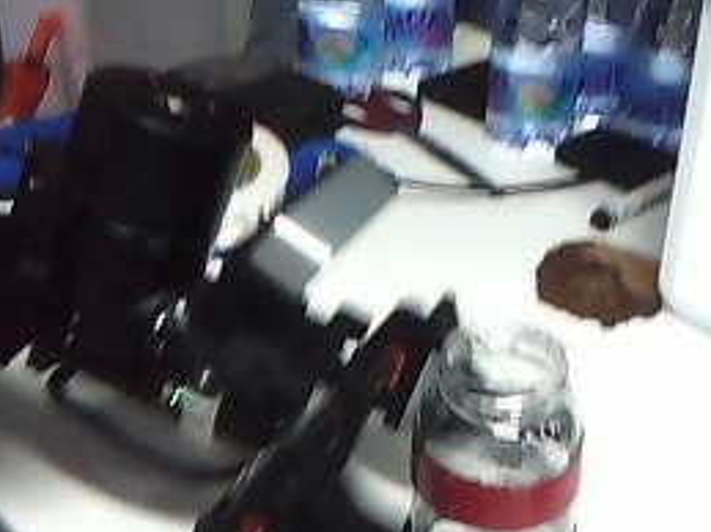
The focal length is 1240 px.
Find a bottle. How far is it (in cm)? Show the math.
Location: (536, 28)
Edge pixels: (495, 24), (580, 31)
Size in the image = sqrt((580 - 495)^2 + (31 - 24)^2) = 85 px
True size ≈ 6.0 cm
Distance = focal length * true size / size in the image = 1240 * 6.0 / 85 = 87.5 cm
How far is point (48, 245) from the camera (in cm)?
46.5
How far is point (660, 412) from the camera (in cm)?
64.0
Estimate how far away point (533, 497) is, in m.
0.447
